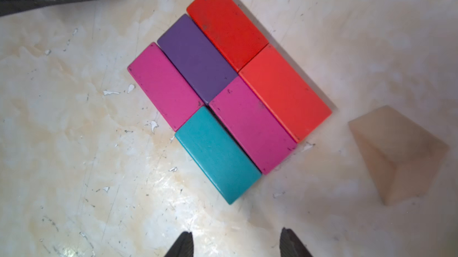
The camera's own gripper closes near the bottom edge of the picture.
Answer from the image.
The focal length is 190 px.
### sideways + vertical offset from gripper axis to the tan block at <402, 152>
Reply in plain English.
The alignment correction needed for the tan block at <402, 152> in the tool frame is 9.1 cm to the right and 3.4 cm up.

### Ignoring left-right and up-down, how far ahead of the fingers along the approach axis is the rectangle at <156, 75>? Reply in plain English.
Close to 7.6 cm.

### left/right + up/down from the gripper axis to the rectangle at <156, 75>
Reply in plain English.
Go 5.9 cm to the left and 6.3 cm up.

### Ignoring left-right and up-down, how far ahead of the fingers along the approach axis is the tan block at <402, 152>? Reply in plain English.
Close to 2.6 cm.

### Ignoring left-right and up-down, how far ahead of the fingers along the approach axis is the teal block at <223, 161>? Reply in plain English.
Close to 4.3 cm.

